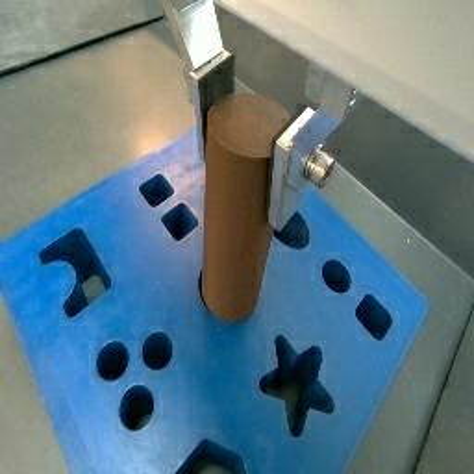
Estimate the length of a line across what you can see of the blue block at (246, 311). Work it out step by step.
True size: about 23.6 cm
Edge pixels: (53, 424), (365, 243)
Size in pixels = sqrt((365 - 53)^2 + (424 - 243)^2) = 361 px
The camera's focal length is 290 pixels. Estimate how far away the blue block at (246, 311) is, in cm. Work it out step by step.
Depth = focal length * true size / size in pixels = 290 * 23.6 / 361 = 19.0 cm
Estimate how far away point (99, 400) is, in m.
0.163
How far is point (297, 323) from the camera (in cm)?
19.9
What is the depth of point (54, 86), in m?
0.382
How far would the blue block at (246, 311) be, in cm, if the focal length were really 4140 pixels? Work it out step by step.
Depth = focal length * true size / size in pixels = 4140 * 23.6 / 361 = 270.6 cm
